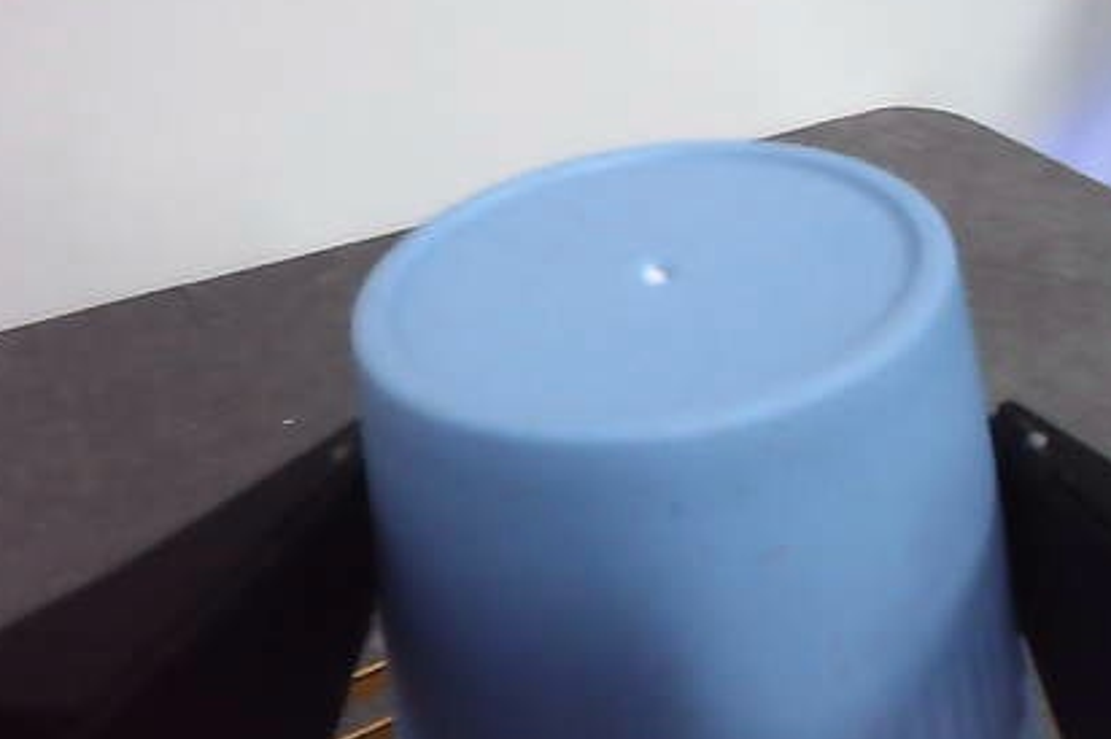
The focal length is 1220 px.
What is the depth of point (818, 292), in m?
0.104
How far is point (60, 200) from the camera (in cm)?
59.9
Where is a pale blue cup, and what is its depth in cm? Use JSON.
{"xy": [680, 470], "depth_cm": 9.1}
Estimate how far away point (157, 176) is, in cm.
62.1
